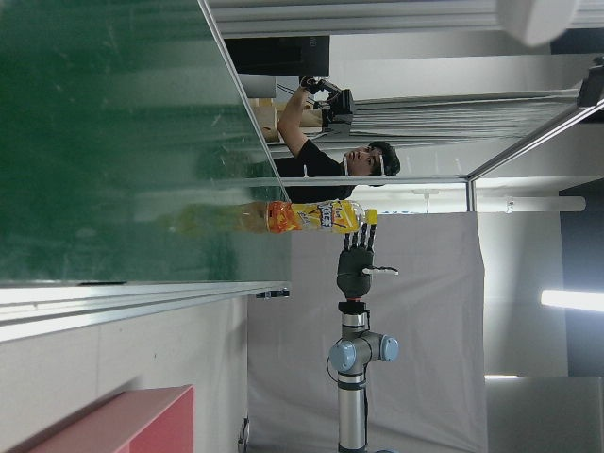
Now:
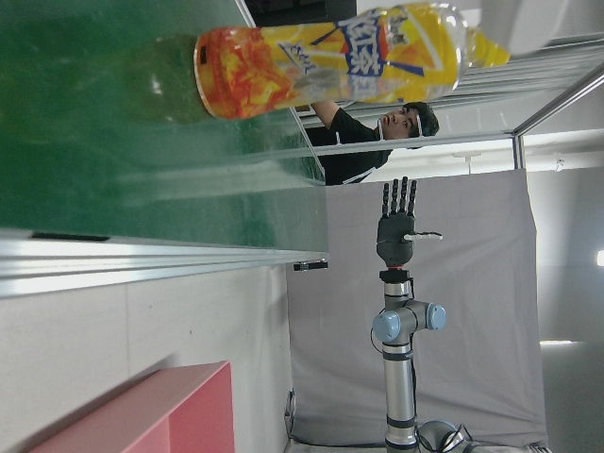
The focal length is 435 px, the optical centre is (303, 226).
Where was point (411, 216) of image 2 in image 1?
[370, 251]
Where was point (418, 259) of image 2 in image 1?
[375, 291]
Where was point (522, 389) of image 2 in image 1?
[467, 420]
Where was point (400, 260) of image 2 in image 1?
[358, 292]
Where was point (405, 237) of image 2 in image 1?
[364, 270]
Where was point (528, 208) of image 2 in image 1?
[477, 248]
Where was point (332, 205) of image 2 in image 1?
[297, 235]
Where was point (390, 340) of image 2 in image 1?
[345, 369]
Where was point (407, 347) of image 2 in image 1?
[361, 377]
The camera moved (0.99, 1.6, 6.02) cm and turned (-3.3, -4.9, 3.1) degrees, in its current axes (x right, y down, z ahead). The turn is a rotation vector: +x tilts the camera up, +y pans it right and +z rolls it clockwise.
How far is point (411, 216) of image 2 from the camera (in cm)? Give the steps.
In image 1: (370, 251)
Lens distortion: small
With the camera's turn undone = (370, 251) rotated by (3.3, 4.9, -3.1) degrees = (409, 221)
Disparity in y = 221 - 216 = 5 px, too small to triangulate
Depth by eye ≈ 132.1 cm
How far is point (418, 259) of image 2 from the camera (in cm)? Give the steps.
In image 1: (375, 291)
Lens distortion: small
With the camera's turn undone = (375, 291) rotated by (3.3, 4.9, -3.1) degrees = (416, 261)
Disparity in x = 416 - 418 = -2 px, too small to triangulate
Depth by eye ≈ 168.7 cm
